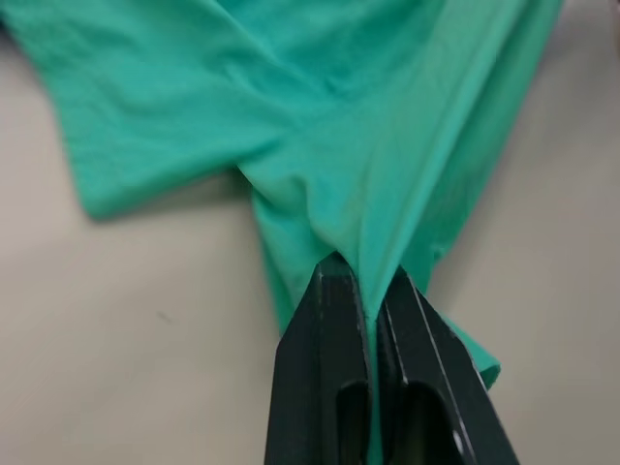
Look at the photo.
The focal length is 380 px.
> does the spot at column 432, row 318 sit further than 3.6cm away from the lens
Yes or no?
yes
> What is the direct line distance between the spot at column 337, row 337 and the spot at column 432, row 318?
2cm
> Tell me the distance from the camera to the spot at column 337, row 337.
6cm
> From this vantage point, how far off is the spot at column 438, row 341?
6cm
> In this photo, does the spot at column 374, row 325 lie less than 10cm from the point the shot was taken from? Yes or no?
yes
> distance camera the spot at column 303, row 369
6cm
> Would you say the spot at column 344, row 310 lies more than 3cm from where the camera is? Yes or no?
yes
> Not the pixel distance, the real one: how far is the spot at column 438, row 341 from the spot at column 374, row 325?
1cm
